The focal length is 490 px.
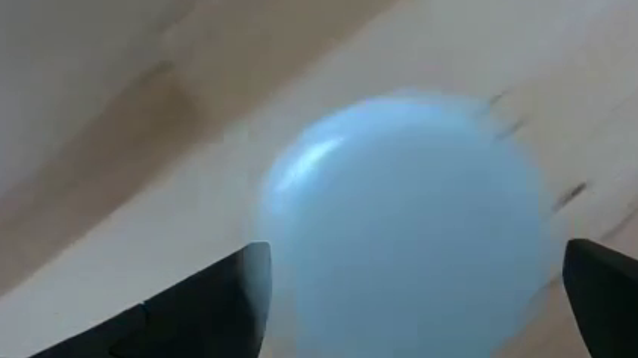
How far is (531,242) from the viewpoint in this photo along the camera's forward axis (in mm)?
66

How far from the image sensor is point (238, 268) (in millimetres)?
93

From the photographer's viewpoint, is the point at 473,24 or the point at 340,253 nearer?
the point at 340,253

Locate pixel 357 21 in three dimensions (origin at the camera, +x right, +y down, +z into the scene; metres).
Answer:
(0.013, -0.051, 0.158)

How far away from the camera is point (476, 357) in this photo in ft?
0.217

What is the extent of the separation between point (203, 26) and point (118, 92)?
35mm

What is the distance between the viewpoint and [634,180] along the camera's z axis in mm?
142

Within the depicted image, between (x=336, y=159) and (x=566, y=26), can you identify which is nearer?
(x=336, y=159)

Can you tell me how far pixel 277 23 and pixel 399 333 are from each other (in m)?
0.121

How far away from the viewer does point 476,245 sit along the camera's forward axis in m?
0.067

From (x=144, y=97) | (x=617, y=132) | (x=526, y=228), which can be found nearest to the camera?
(x=526, y=228)

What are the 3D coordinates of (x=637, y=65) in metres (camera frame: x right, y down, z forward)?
(0.101, -0.036, 0.145)

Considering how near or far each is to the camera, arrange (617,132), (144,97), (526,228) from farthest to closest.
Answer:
(144,97) > (617,132) > (526,228)

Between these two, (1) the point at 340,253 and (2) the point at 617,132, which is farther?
(2) the point at 617,132

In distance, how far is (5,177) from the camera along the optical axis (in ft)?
0.553

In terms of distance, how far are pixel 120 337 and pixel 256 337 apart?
0.113 feet

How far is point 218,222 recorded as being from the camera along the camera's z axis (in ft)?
0.518

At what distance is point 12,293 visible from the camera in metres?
0.165

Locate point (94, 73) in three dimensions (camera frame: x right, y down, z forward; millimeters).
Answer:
(-72, -34, 168)

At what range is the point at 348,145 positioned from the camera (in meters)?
0.070

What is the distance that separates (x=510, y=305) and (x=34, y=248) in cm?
15.3

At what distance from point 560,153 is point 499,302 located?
9.7cm

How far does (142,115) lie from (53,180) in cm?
3.5
